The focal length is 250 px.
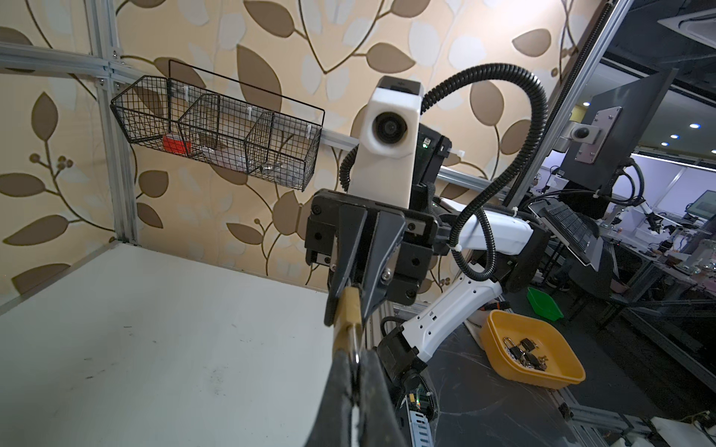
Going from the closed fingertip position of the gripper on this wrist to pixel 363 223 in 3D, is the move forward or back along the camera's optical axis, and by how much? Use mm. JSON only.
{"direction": "forward", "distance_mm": 73}

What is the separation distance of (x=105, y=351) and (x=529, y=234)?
77.4 centimetres

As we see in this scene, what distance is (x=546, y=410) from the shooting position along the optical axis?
60.9 centimetres

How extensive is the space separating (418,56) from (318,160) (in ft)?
1.065

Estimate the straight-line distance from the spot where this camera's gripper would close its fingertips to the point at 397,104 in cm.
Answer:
13.2

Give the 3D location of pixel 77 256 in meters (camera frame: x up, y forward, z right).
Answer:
(-0.075, 0.614, -0.690)

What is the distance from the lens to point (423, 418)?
51.3 centimetres

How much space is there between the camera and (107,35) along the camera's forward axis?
1.766 ft

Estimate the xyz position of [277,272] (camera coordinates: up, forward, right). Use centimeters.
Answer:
(-14.7, 80.7, -25.8)

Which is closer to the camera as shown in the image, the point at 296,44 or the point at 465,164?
the point at 296,44

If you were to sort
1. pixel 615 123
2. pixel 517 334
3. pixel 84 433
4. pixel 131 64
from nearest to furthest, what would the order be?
1. pixel 84 433
2. pixel 615 123
3. pixel 131 64
4. pixel 517 334

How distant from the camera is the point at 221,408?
432 mm

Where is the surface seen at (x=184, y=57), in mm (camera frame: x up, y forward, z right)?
(353, 566, -393)

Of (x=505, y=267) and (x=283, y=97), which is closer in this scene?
(x=505, y=267)

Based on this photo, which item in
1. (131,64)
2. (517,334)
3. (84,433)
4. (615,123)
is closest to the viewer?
(84,433)

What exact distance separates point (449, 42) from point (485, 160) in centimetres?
27.6

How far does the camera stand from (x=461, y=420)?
531mm

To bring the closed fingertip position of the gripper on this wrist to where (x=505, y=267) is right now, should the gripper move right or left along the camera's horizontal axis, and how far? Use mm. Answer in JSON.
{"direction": "right", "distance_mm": 262}

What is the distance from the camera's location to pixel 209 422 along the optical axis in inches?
16.21

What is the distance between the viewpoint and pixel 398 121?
6.22 inches

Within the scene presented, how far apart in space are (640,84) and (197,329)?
1025 millimetres

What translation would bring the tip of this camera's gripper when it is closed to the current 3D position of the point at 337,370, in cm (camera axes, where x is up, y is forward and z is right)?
(0.6, -1.3, -0.6)

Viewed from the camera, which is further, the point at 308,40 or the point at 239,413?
the point at 308,40

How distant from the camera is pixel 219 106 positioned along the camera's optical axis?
0.581m

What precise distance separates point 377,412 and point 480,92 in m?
0.686

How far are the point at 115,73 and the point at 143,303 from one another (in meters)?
0.489

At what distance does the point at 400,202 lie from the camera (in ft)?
0.629
